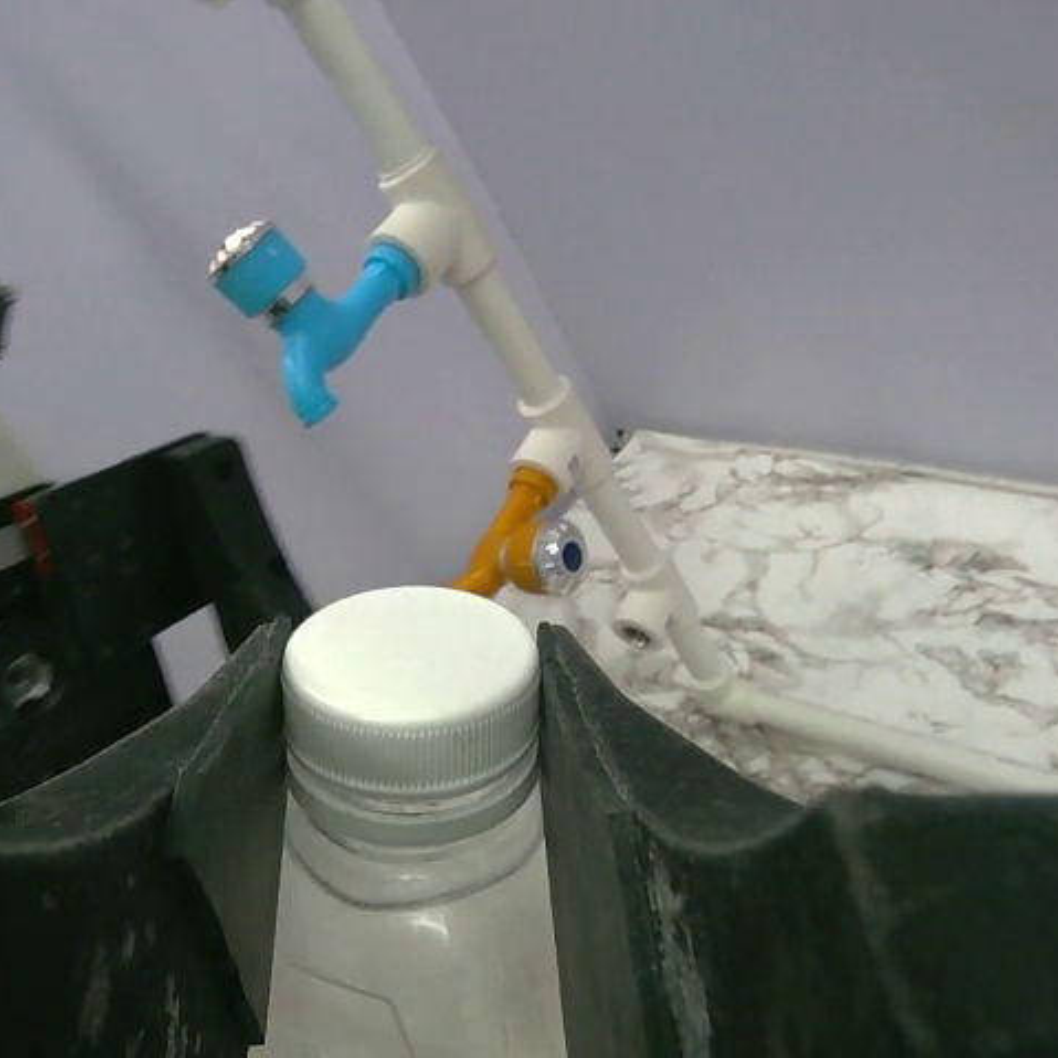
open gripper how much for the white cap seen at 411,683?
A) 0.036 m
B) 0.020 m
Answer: A
